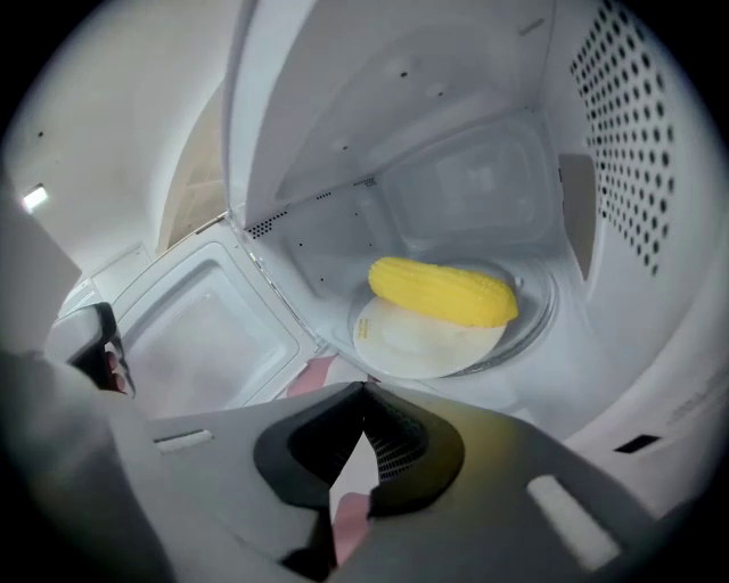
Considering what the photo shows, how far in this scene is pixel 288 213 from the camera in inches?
8.39

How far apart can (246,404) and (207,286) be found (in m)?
0.17

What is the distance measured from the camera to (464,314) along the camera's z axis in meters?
0.12

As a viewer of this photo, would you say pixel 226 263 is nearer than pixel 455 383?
No

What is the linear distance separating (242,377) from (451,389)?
0.841ft

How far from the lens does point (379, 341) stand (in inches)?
6.25

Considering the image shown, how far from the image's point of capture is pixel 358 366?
0.702ft

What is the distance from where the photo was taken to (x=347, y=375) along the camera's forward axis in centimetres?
21.5

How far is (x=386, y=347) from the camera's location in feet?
0.49

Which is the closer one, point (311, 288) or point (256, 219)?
point (256, 219)

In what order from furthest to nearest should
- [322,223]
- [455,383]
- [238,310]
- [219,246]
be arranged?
1. [322,223]
2. [238,310]
3. [219,246]
4. [455,383]

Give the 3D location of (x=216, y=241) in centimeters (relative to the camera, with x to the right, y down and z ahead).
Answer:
(-18.0, -6.7, 16.8)

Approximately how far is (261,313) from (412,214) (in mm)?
308

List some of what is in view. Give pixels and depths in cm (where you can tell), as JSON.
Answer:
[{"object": "yellow corn cob", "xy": [443, 290], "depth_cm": 12.8}, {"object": "white plate", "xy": [417, 338]}]

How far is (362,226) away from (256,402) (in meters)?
0.34

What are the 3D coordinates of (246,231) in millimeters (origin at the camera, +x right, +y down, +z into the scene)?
(-145, -80, 182)

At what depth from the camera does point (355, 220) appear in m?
0.29

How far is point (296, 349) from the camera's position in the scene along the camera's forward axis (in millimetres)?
247
